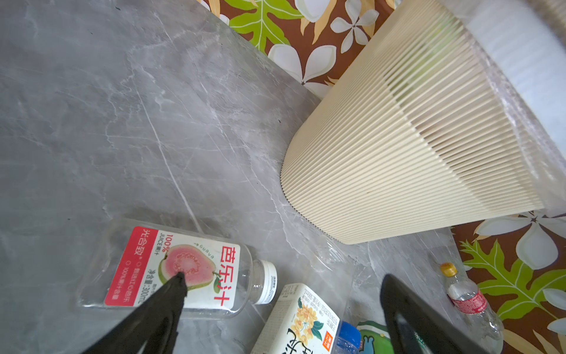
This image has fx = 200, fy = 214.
For this image, determine the depth of pixel <336, 153>. Give it in centimeters. Reply in plain English.
Estimated at 23.8 centimetres.
Please report the distance between the lens and pixel <59, 212>. Give it in centimeters. Reply in plain English.
Estimated at 16.9 centimetres.
Looking at this photo, what's the depth of pixel <93, 253>, in centimeters? Reply in plain English.
It's 17.1 centimetres away.
Say which is nearer to the lens: pixel <212, 171> or pixel <488, 296>. Reply in plain English.
It's pixel <212, 171>.
